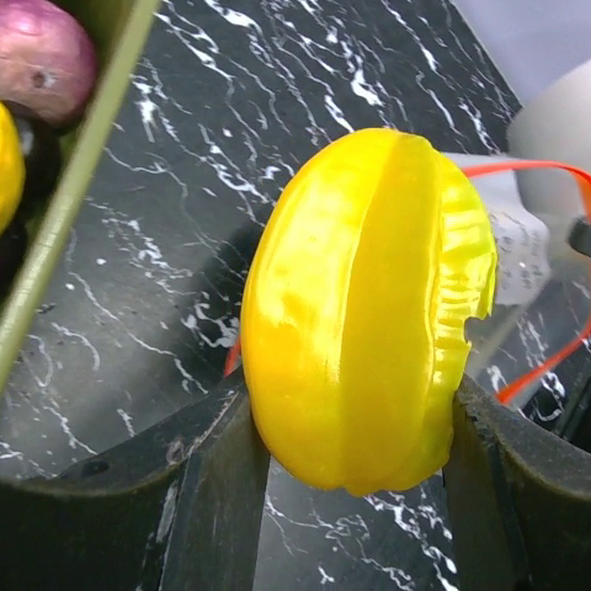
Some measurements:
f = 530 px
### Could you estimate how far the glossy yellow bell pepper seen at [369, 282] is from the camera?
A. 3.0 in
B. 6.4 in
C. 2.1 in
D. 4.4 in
D

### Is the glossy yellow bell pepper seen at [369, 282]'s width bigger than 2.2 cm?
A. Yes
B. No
A

